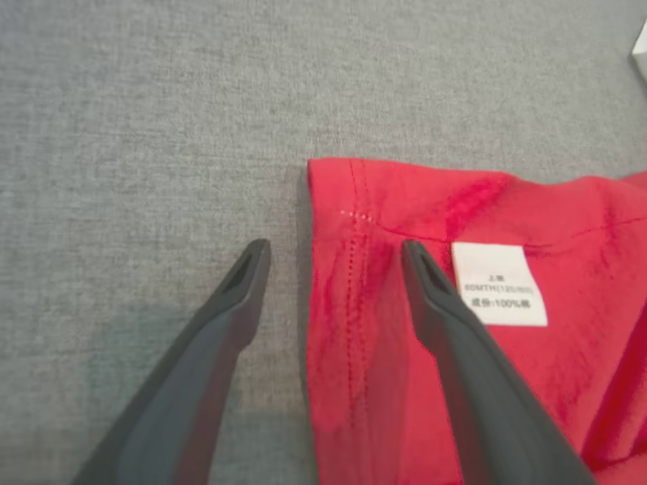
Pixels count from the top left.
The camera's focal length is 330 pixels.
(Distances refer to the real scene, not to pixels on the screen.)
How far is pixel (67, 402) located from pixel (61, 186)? 2.2 inches
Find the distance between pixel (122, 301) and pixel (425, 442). 3.9 inches
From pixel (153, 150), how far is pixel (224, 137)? 0.8 inches
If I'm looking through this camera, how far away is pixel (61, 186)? 3.5 inches
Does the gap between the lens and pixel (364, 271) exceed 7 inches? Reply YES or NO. NO
